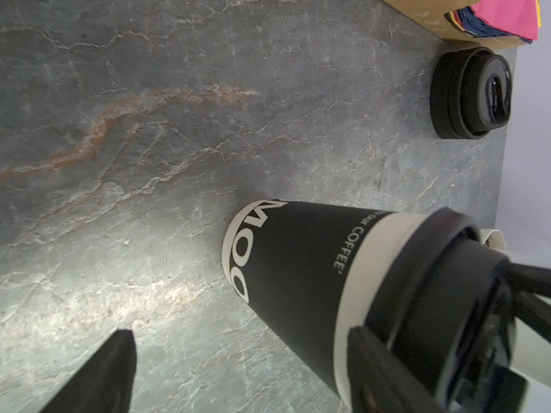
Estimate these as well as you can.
Question: How far would my fingertips travel in a straight line to get to the cup @ column 303, row 274? Report lengths in cm. Number only.
Answer: 4.8

